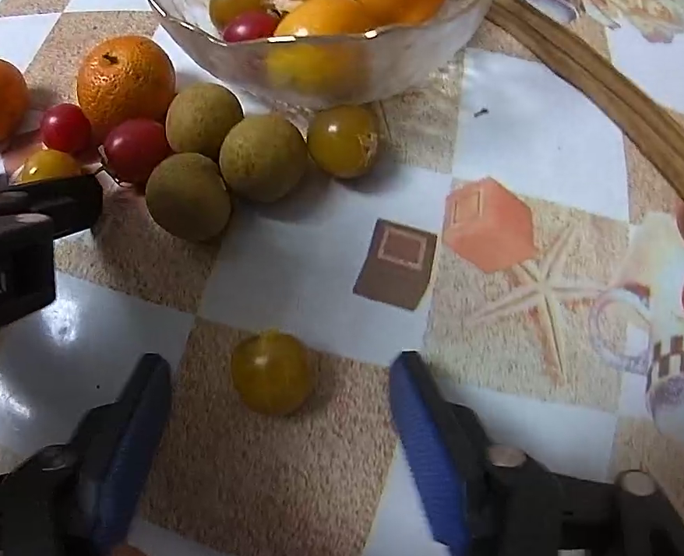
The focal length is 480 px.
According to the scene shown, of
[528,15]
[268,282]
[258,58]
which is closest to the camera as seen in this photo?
[258,58]

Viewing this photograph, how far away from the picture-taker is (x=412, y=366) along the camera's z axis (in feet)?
0.36

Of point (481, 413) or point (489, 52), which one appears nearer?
point (481, 413)

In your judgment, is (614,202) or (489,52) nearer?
(614,202)

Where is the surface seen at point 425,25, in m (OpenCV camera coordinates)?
(0.024, -0.065, 0.112)

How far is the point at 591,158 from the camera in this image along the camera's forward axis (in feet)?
0.50

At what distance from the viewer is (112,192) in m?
0.15

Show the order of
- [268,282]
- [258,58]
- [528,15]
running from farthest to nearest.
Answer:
[528,15] > [268,282] > [258,58]

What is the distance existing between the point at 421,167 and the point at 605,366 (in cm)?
8.6

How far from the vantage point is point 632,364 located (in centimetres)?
12.9

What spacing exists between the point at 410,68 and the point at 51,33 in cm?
18.3

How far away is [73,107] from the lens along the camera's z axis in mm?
148

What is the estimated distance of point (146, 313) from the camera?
0.14 meters

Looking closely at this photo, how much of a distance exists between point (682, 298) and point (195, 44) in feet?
0.59

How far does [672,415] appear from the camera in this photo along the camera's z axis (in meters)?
0.12

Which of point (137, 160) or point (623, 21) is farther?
point (623, 21)

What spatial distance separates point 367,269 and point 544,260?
5.6cm

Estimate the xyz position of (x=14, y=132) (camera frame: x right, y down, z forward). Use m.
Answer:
(-0.140, -0.062, 0.164)

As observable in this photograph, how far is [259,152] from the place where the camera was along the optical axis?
131 millimetres

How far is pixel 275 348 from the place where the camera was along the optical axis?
11.6 cm

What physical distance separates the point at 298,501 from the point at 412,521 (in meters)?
0.03

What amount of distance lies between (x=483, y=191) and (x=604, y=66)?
0.08 meters

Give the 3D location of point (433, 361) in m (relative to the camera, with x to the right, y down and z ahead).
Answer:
(0.026, 0.024, 0.132)
